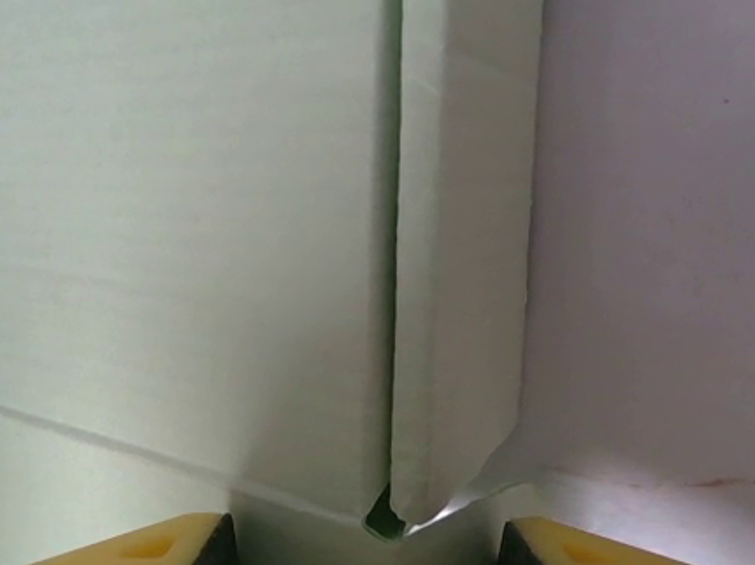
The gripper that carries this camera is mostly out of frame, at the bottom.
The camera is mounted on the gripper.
Q1. How far left or right of the fingertips is the box located at (x=100, y=179)?
A1. left 3.9 centimeters

Q2. If the end effector travels 4 centimeters straight along where it's pointed, does it stop short of the box located at (x=100, y=179)?
A2. no

Q3. Looking at this wrist-camera photo, should the end effector go up or down to be pointed right at the box located at (x=100, y=179)?
A3. up

